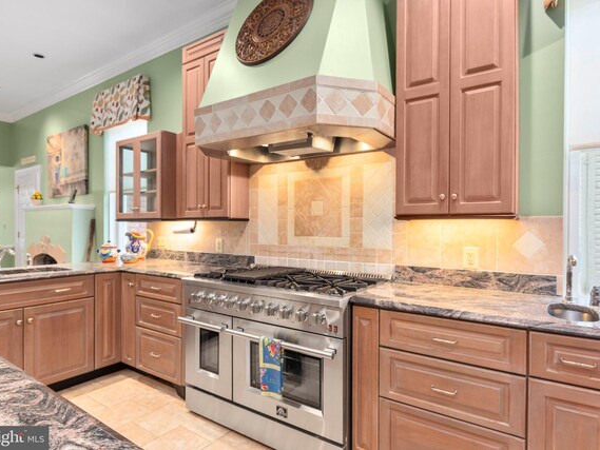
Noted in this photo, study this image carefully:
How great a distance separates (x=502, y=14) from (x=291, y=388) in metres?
2.31

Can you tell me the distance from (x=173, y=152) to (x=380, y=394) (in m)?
2.73

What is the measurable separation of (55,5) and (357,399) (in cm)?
406

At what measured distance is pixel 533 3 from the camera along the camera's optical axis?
199cm

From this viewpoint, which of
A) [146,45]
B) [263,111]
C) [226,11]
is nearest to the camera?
[263,111]

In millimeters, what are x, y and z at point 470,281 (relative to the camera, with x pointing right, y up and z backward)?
(1024, -341, -2161)

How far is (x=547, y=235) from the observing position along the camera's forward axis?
1.96 metres

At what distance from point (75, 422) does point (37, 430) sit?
6 cm

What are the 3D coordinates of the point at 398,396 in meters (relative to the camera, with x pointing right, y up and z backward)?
(0.49, -0.86, -1.81)

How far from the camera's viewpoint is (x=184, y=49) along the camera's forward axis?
3304 mm

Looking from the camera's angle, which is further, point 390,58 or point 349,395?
point 390,58

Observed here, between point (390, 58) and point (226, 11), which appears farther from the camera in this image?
point (226, 11)

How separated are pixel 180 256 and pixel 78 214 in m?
1.88

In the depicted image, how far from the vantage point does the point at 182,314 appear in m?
2.79

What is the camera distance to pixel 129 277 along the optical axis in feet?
10.7

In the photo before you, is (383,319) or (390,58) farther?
(390,58)

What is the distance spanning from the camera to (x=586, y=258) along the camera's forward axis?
1941 millimetres

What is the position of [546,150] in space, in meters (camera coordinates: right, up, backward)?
(1.35, 0.41, -1.96)

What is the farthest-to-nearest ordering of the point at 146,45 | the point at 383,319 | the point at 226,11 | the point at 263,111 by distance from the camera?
the point at 146,45 → the point at 226,11 → the point at 263,111 → the point at 383,319

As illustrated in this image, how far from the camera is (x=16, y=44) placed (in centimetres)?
411

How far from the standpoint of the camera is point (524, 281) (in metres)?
2.01

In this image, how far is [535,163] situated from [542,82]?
44 centimetres

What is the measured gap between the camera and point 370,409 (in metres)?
1.90
